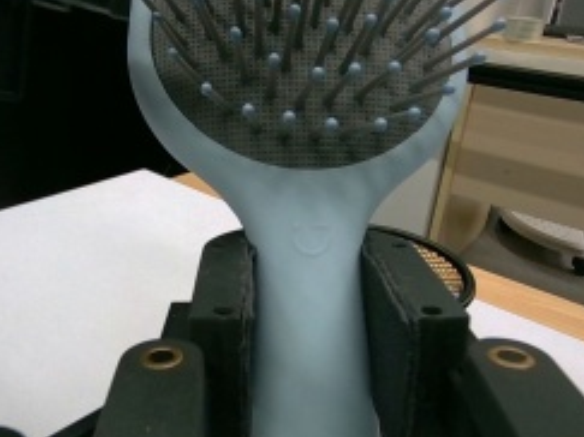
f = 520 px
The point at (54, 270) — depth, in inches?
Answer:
16 in.
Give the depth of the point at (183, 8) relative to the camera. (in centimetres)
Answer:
9 cm.
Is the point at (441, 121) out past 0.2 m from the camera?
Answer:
No.
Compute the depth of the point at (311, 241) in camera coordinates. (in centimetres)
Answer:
9 cm.
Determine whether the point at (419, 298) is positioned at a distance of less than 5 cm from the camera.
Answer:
No.
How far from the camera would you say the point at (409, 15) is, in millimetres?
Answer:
89 mm.
